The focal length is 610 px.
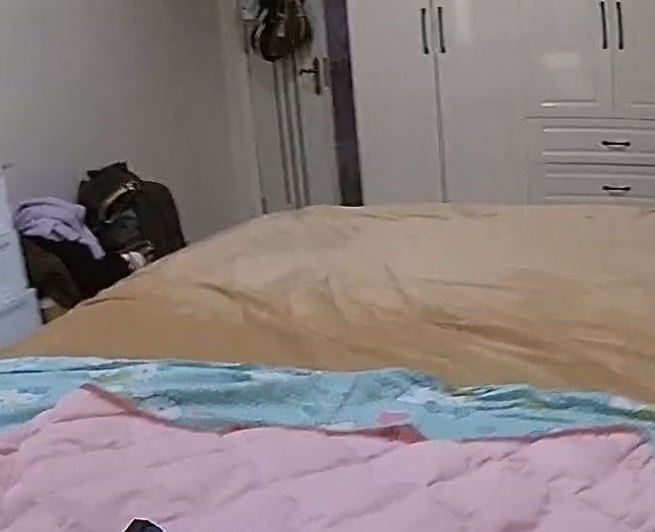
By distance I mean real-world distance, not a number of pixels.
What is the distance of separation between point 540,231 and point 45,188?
1940 mm

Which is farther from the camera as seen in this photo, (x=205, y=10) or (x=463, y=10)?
(x=205, y=10)

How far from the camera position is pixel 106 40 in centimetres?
262.0

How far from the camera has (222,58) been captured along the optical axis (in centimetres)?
353.4

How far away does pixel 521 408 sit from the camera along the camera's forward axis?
0.598m

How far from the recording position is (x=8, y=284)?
1.757 meters

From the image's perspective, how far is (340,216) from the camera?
6.011ft

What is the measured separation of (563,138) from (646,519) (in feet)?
8.121

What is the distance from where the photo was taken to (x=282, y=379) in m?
0.713

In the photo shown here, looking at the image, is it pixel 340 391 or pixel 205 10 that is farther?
pixel 205 10

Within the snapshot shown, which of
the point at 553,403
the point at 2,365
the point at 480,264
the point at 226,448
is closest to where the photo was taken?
the point at 226,448

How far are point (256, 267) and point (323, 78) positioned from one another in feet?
6.516

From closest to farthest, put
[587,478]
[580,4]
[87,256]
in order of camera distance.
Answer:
[587,478], [87,256], [580,4]

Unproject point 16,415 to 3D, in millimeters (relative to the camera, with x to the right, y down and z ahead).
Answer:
(-429, 182, 727)

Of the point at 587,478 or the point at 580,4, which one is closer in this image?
the point at 587,478

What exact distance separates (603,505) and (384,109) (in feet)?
8.590

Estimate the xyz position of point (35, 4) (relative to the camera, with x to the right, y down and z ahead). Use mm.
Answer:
(-1258, -1142, 2191)

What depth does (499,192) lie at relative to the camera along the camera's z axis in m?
2.682

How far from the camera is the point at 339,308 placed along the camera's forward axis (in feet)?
3.238

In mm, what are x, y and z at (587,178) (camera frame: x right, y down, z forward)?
(1138, -419, 2510)

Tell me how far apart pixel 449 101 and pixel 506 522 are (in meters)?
2.544

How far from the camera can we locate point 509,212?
1.665 meters

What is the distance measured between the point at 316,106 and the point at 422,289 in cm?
230.0
